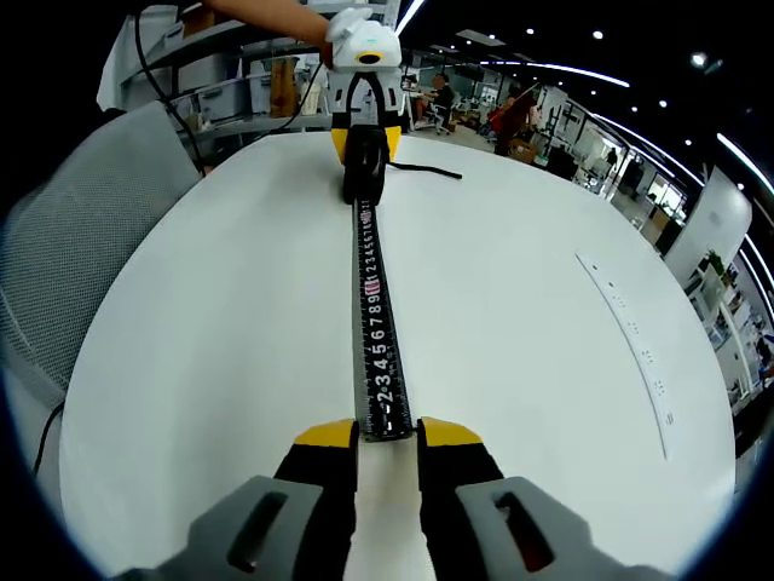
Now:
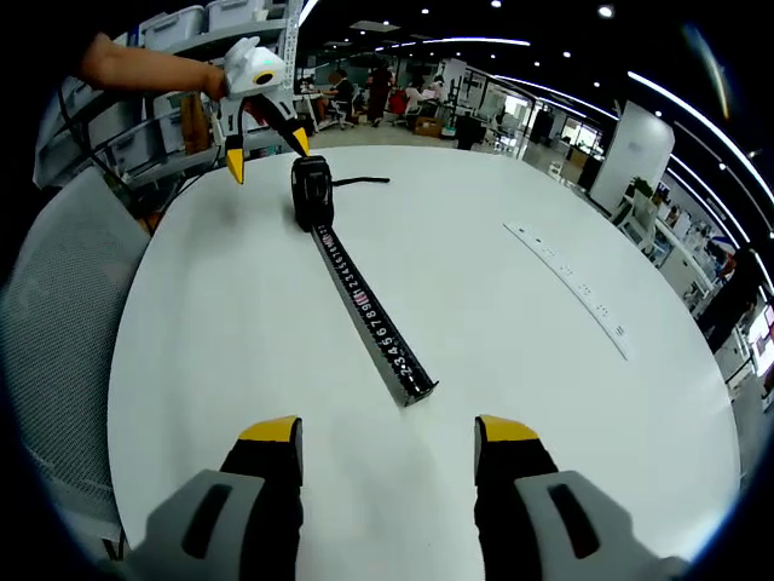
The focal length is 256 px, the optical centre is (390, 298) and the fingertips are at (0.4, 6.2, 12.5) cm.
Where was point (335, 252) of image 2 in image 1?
[367, 230]
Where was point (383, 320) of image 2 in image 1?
[386, 320]
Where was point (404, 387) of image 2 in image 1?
[371, 419]
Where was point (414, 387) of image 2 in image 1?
[385, 423]
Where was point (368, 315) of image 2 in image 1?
[371, 309]
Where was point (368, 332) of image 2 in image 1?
[361, 330]
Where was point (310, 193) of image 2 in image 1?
[359, 161]
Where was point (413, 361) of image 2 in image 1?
[399, 386]
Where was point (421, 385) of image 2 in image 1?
[396, 423]
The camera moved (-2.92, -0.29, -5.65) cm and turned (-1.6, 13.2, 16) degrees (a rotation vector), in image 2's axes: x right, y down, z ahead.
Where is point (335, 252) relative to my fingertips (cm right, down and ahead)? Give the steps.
Same point in image 1: (367, 230)
Lens distortion: small
Corrected for the turn = (367, 230) rotated by (1.6, -13.2, -16) degrees = (285, 236)
Parallax in x = 285 - 335 = -50 px
Pixels from centre = 285 - 390 = -105 px
Depth = (focal length × move right - pixels from centre × move ahead) / parallax = (256 × (-2.92) - (-105) × (-5.65)) / (-50) = (-747.52 - 593.25) / (-50) = -1340.77 / (-50) = 26.8 cm
Right of the camera ≈ -5.9 cm
Down from the camera ≈ -5.0 cm
From the fingertips = (right, down, depth) - fingertips = (-5.9, -5.0, 26.8) - (0.4, 6.2, 12.5) = (-6.3, -11.2, 14.3) cm
Between the fingers? no
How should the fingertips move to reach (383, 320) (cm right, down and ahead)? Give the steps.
Same point in image 1: (386, 320)
Lens distortion: small
Corrected for the turn = (386, 320) rotated by (1.6, -13.2, -16) degrees = (332, 322)
Parallax in x = 332 - 383 = -51 px
Pixels from centre = 332 - 390 = -58 px
Depth = (focal length × move right - pixels from centre × move ahead) / parallax = (256 × (-2.92) - (-58) × (-5.65)) / (-51) = (-747.52 - 327.7) / (-51) = -1075.22 / (-51) = 21.1 cm
Right of the camera = (x - centre x) × depth / focal length = (383 - 390) × 21.1 / 256 = -0.6 cm
Down from the camera = (y - centre y) × depth / focal length = (320 - 298) × 21.1 / 256 = 1.8 cm
From the fingertips = (right, down, depth) - fingertips = (-0.6, 1.8, 21.1) - (0.4, 6.2, 12.5) = (-1.0, -4.4, 8.6) cm
Between the fingers? no
